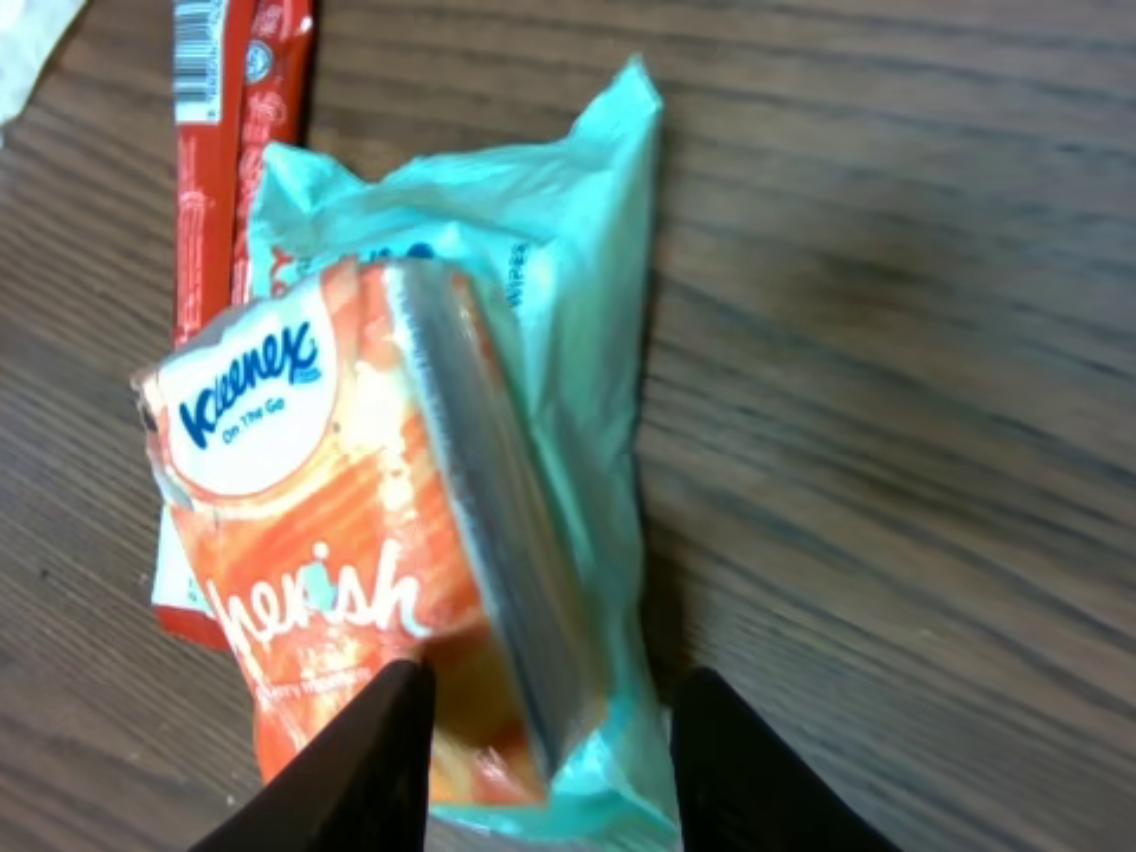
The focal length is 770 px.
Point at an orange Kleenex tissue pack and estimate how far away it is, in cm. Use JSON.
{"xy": [389, 415], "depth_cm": 9.9}
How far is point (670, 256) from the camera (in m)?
0.14
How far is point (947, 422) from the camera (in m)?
0.12
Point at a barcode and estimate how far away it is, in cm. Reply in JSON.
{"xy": [204, 57], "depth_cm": 15.5}
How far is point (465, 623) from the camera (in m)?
0.10
